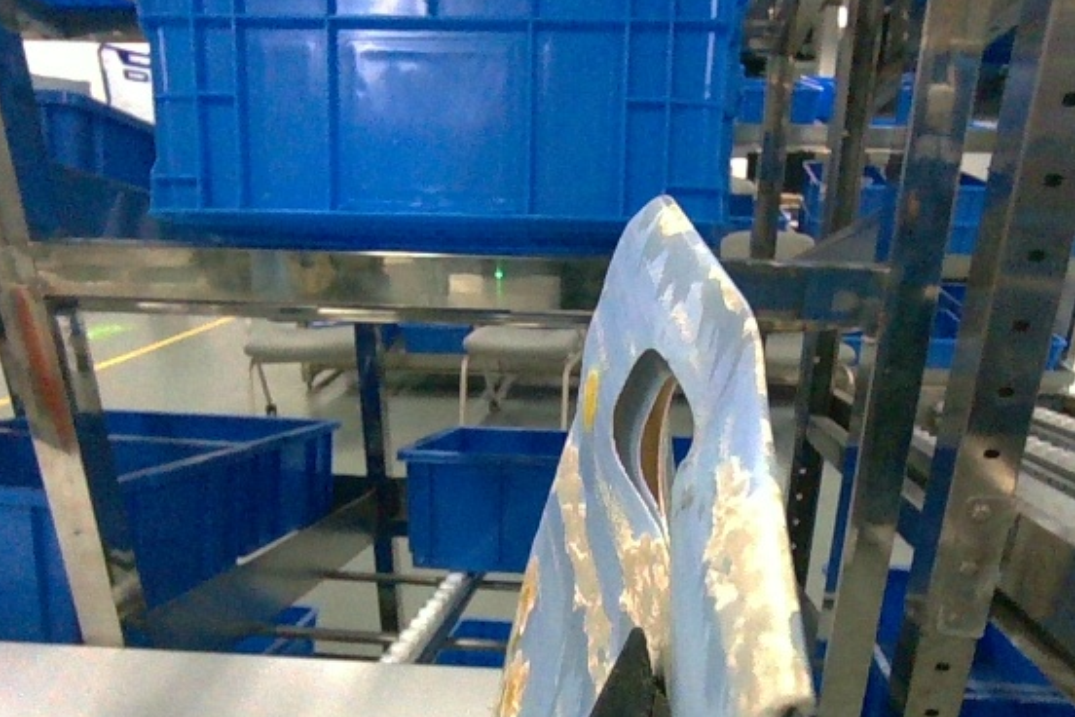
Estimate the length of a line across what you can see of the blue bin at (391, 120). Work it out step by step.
True size ~ 39.5 cm
Endpoints: (158, 120), (731, 120)
Apparent size = 731 - 158 = 573 px
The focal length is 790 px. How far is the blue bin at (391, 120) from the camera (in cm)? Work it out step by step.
Depth = focal length * true size / apparent size = 790 * 39.5 / 573 = 54.5 cm
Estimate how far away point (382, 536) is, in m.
1.43
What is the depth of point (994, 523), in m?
0.63
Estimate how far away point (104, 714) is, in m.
0.62
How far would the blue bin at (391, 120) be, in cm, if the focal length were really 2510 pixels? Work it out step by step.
Depth = focal length * true size / apparent size = 2510 * 39.5 / 573 = 173.0 cm
